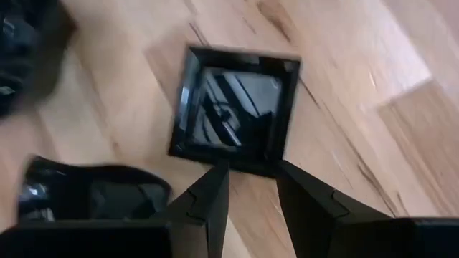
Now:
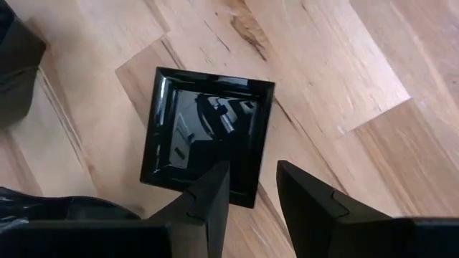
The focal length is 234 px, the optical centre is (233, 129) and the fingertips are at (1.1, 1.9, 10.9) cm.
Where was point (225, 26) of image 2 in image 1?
[251, 10]
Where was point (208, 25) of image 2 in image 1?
[235, 9]
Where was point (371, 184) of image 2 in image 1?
[392, 160]
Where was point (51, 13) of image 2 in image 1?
out of view
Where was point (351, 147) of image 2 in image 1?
[373, 124]
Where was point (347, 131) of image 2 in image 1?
[369, 109]
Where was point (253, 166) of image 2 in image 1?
[277, 143]
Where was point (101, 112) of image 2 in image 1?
[126, 90]
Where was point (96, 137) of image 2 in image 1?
[121, 115]
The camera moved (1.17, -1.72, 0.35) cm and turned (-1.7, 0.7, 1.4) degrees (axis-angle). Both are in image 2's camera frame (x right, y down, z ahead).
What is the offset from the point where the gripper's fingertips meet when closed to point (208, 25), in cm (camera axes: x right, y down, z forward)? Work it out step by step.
Same point in image 1: (235, 9)
Lens distortion: small
With the camera's turn undone = (235, 9) rotated by (1.7, -0.7, -1.4) degrees = (229, 0)
Disparity in y = 0 − 25 = -25 px
Pixels from centre = 0 − 129 = -129 px
Depth = (focal length × move down − pixels from centre × move ahead) / disparity = (234 × (-1.72) − (-129) × 0.35) / (-25) = (-402.48 − (-45.15)) / (-25) = -357.33 / (-25) = 14.3 cm
Right of the camera = (x − centre x) × depth / focal length = (208 − 233) × 14.3 / 234 = -1.5 cm
Down from the camera = (y − centre y) × depth / focal length = (25 − 129) × 14.3 / 234 = -6.4 cm
From the fingertips = (right, down, depth) − fingertips = (-1.5, -6.4, 14.3) − (1.1, 1.9, 10.9) = (-2.6, -8.3, 3.4) cm
Between the fingers? no
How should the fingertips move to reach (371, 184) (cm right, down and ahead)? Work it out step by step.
Same point in image 1: (392, 160)
Lens distortion: small
With the camera's turn undone = (392, 160) rotated by (1.7, -0.7, -1.4) degrees = (388, 149)
Disparity in y = 149 − 184 = -35 px
Pixels from centre = 149 − 129 = 20 px
Depth = (focal length × move down − pixels from centre × move ahead) / disparity = (234 × (-1.72) − 20 × 0.35) / (-35) = (-402.48 − 7) / (-35) = -409.48 / (-35) = 11.7 cm
Right of the camera = (x − centre x) × depth / focal length = (371 − 233) × 11.7 / 234 = 6.9 cm
Down from the camera = (y − centre y) × depth / focal length = (184 − 129) × 11.7 / 234 = 2.8 cm
From the fingertips = (right, down, depth) − fingertips = (6.9, 2.8, 11.7) − (1.1, 1.9, 10.9) = (5.8, 0.9, 0.8) cm
Between the fingers? no
